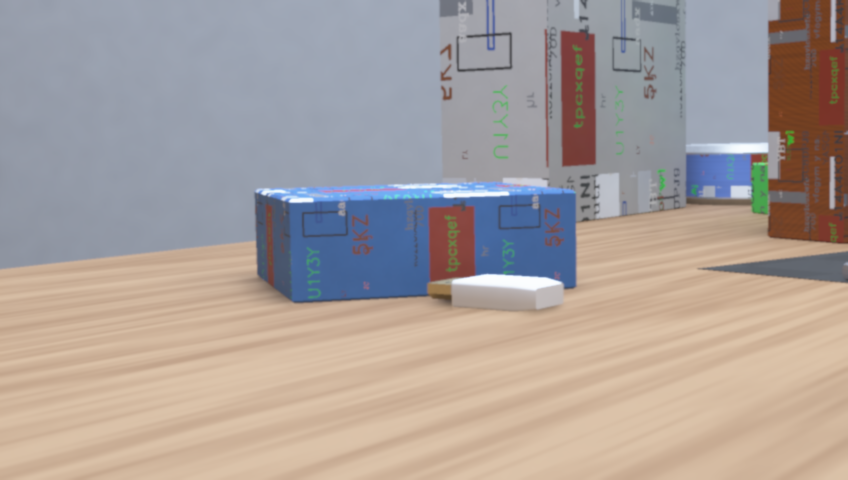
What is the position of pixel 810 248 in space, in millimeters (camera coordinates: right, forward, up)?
(144, 484, -3)

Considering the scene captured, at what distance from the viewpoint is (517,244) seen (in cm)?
36.9

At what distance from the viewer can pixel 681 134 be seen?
0.734 metres

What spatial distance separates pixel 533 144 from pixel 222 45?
2443 millimetres

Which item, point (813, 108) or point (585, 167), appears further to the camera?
point (585, 167)

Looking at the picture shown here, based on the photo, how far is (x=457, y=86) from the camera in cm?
64.4

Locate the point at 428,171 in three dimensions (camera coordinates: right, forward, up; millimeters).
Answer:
(10, 3030, 160)

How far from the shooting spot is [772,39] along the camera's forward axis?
52.4 centimetres

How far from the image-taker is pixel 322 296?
1.166ft

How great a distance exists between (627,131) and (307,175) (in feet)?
7.754

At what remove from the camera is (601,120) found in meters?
0.657

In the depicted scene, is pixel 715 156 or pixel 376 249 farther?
pixel 715 156

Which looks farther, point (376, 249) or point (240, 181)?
point (240, 181)

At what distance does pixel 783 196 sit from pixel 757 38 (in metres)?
2.653

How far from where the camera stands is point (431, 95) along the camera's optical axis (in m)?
3.016

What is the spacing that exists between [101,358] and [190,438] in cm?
8.1

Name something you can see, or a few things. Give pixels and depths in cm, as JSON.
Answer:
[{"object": "box", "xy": [410, 237], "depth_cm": 36.1}]

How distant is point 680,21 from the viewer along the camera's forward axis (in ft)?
2.388
